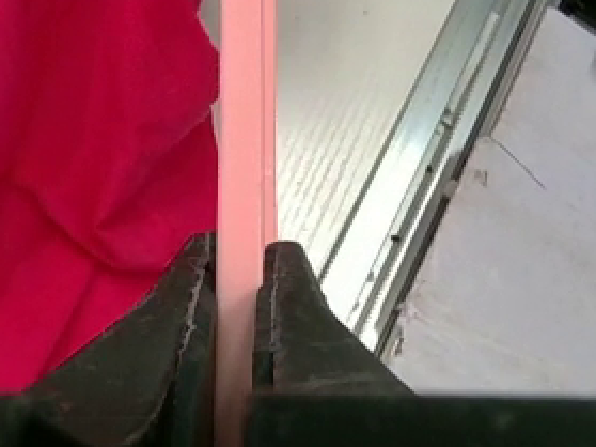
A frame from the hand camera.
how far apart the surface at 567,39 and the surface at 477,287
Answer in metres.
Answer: approx. 0.153 m
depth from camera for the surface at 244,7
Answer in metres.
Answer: approx. 0.125 m
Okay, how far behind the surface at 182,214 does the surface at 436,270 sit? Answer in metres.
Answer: approx. 0.064 m
